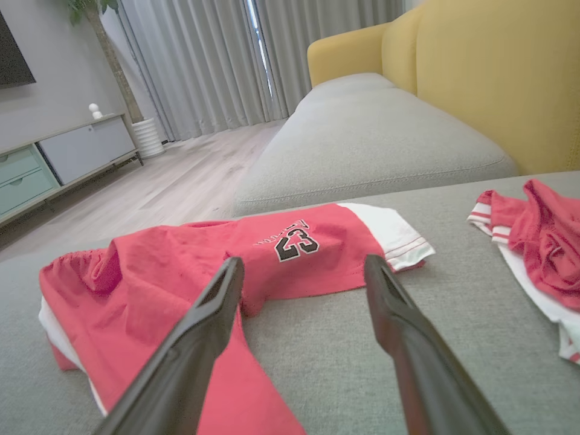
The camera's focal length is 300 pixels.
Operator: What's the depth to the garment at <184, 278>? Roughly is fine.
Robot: Close to 9 inches.
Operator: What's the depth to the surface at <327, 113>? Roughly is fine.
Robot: Close to 41 inches.
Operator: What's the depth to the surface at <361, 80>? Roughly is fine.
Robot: Close to 75 inches.
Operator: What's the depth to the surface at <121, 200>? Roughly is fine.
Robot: Close to 80 inches.
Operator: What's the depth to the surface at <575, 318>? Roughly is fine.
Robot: Close to 6 inches.
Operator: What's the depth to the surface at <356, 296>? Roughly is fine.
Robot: Close to 9 inches.
